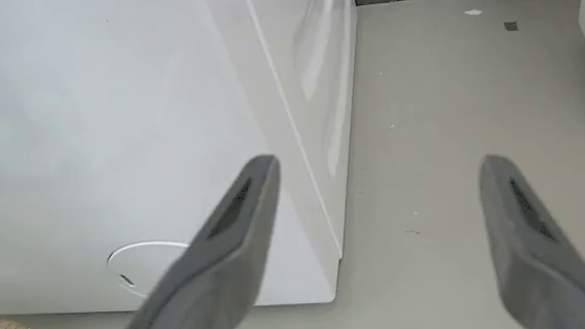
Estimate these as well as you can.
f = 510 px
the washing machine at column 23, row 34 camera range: 0.252m
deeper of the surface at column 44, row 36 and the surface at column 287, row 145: the surface at column 287, row 145
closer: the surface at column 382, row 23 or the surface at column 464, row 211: the surface at column 464, row 211
